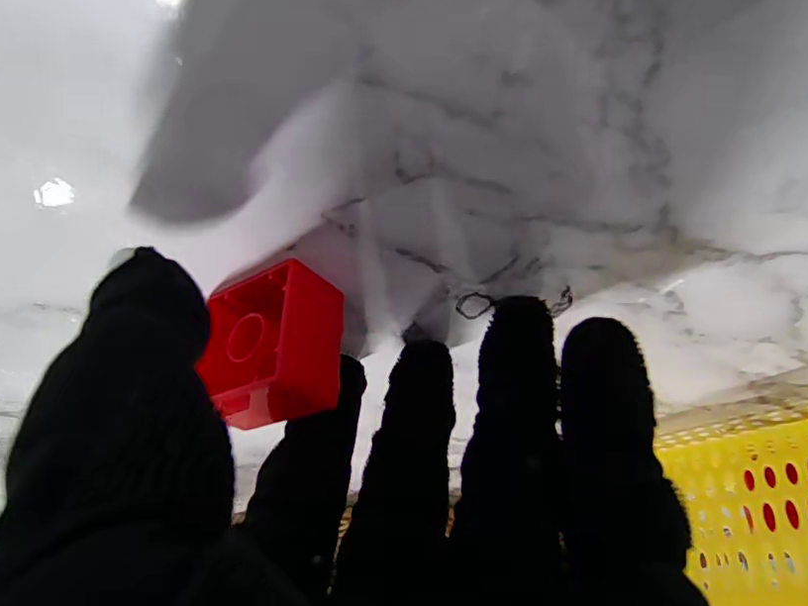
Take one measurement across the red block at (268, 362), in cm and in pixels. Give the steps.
Physical span ≈ 3.7 cm
Endpoints: (265, 424), (275, 266)
Span in pixels = √((275 − 265)² + (424 − 266)²) = 158 px
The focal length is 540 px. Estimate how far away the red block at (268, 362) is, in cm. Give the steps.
Distance = focal length × physical span / span in pixels = 540 × 3.7 / 158 = 12.6 cm
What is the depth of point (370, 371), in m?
0.180
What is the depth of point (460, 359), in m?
0.172
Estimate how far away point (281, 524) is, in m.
0.116
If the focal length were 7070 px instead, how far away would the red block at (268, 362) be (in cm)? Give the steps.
Distance = focal length × physical span / span in pixels = 7070 × 3.7 / 158 = 165.6 cm
